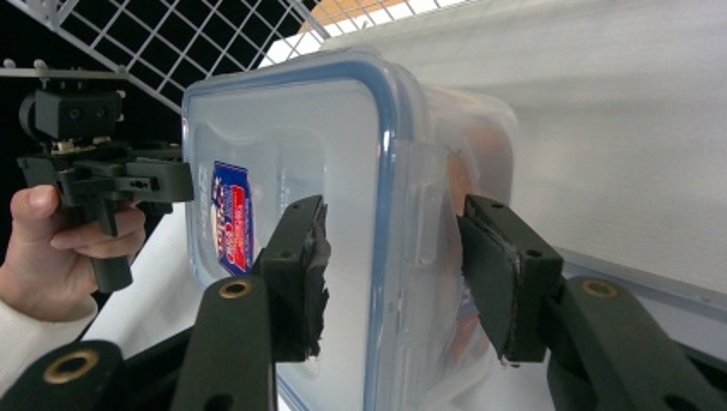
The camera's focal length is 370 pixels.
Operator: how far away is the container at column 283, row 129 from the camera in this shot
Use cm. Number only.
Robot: 14.1
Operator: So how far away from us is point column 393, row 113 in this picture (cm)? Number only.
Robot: 8.3
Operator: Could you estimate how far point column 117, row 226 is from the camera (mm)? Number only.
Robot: 266
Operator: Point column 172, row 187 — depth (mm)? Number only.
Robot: 217
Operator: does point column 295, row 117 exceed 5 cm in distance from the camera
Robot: Yes
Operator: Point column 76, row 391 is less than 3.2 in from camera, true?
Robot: Yes
